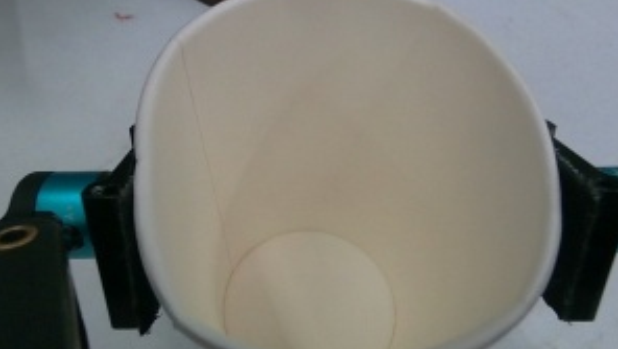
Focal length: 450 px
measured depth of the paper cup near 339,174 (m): 0.141
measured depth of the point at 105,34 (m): 0.243
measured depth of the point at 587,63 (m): 0.266
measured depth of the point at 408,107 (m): 0.114
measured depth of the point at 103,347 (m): 0.148
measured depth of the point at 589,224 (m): 0.079
